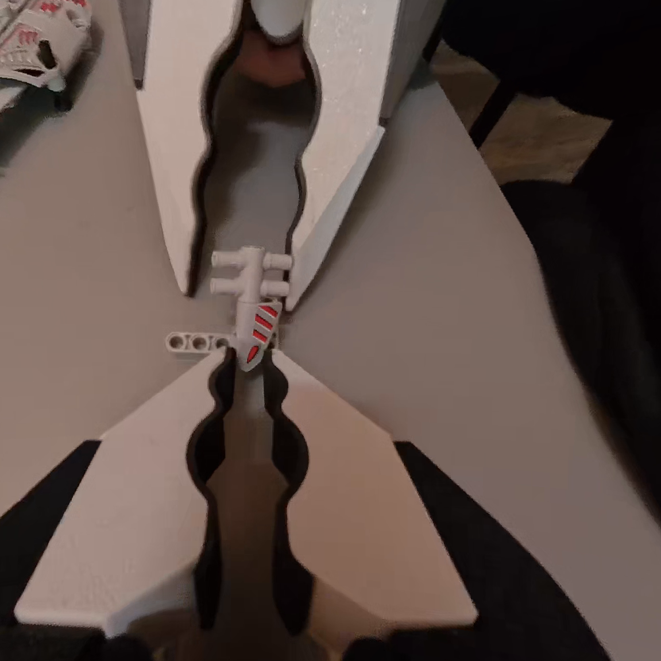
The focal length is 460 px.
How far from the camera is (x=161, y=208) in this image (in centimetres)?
16.0

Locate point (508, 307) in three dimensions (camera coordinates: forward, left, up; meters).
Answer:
(0.215, -0.072, 0.007)

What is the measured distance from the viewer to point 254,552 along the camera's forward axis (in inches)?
5.37

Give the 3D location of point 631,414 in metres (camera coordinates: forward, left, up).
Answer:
(0.182, -0.103, -0.032)

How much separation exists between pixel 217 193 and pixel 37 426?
12.0 cm

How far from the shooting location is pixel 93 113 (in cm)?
20.5

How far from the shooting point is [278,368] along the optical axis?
0.121 m

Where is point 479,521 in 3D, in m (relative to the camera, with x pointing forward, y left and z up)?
(0.080, -0.025, -0.033)

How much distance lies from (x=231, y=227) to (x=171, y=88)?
0.057 meters

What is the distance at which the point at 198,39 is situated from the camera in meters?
0.149

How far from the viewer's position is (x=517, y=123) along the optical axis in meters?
1.607

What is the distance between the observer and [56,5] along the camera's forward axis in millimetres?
203

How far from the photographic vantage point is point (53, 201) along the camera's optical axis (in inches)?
7.01

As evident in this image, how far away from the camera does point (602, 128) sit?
1685 mm

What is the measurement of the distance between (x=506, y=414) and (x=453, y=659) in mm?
141
